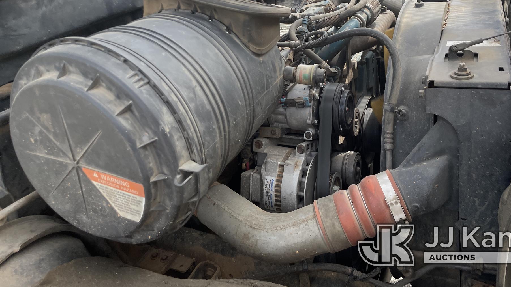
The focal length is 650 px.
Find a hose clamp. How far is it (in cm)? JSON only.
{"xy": [391, 198], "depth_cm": 129.9}
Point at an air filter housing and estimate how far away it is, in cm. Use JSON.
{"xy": [141, 118], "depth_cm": 112.5}
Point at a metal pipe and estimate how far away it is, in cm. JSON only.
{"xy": [326, 213], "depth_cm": 131.9}
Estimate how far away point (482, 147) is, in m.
1.282
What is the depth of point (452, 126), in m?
1.300
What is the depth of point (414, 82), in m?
1.481
